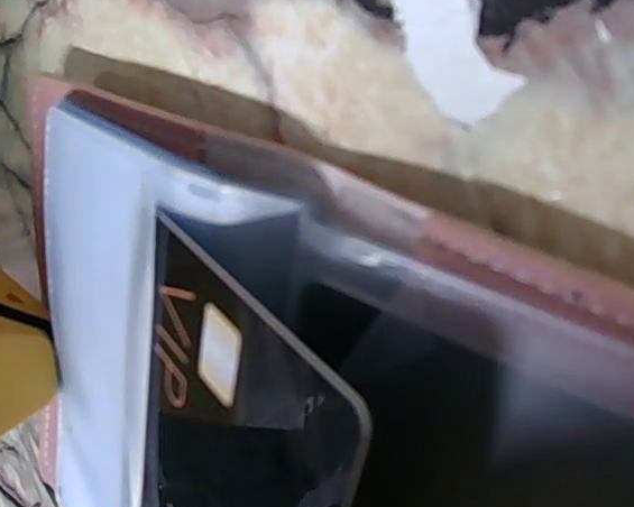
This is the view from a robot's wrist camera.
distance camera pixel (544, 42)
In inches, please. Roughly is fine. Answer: 3 inches
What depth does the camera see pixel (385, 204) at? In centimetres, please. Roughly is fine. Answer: 9 centimetres
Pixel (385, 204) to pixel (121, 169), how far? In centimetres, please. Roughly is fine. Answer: 5 centimetres
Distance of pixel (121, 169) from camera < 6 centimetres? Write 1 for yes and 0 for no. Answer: 0
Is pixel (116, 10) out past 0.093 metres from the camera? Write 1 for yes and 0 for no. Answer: 1
